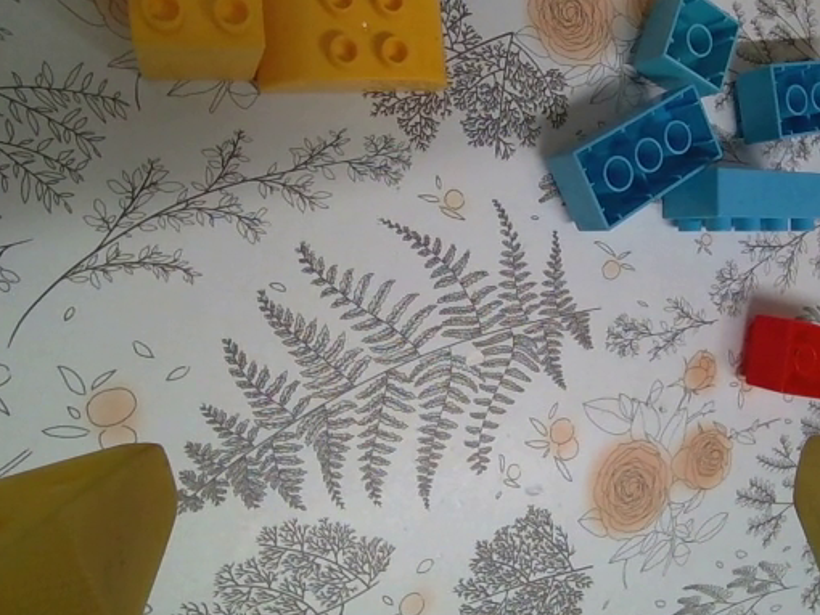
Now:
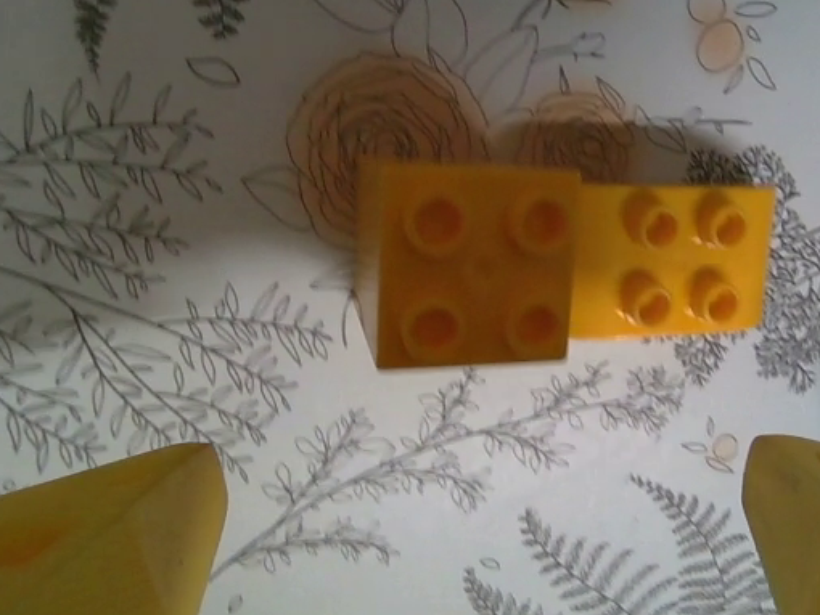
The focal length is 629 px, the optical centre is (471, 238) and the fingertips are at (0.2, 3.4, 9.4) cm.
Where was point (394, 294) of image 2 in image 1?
out of view
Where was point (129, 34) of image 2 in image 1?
out of view
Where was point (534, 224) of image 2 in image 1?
out of view
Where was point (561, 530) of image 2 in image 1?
[333, 261]
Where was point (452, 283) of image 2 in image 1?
out of view
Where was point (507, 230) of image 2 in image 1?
out of view
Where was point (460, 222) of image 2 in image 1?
out of view
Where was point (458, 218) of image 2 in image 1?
out of view
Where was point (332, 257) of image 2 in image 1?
[123, 46]
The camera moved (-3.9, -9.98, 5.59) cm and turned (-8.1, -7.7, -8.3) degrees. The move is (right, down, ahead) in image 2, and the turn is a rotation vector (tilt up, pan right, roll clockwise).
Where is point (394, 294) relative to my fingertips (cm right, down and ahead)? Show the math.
In image 1: out of view, so can't triangulate
Depth by eye ≈ 9.3 cm
Right of the camera = (x − centre x) × depth ÷ focal length = (394 − 471) × 9.3 ÷ 629 = -1.1 cm
Down from the camera = (y − centre y) × depth ÷ focal length = (294 − 238) × 9.3 ÷ 629 = 0.8 cm
From the fingertips = (right, down, depth) − fingertips = (-1.1, 0.8, 9.3) − (0.2, 3.4, 9.4) = (-1.3, -2.6, -0.1) cm
Would closing now pinch that exact spot? no
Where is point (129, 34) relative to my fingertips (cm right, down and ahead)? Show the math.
In image 1: out of view, so can't triangulate
Depth by eye ≈ 11.2 cm
Right of the camera = (x − centre x) × depth ÷ focal length = (129 − 471) × 11.2 ÷ 629 = -6.1 cm
Down from the camera = (y − centre y) × depth ÷ focal length = (34 − 238) × 11.2 ÷ 629 = -3.6 cm
From the fingertips = (right, down, depth) − fingertips = (-6.1, -3.6, 11.2) − (0.2, 3.4, 9.4) = (-6.3, -7.0, 1.8) cm
Would closing now pinch that exact spot? no
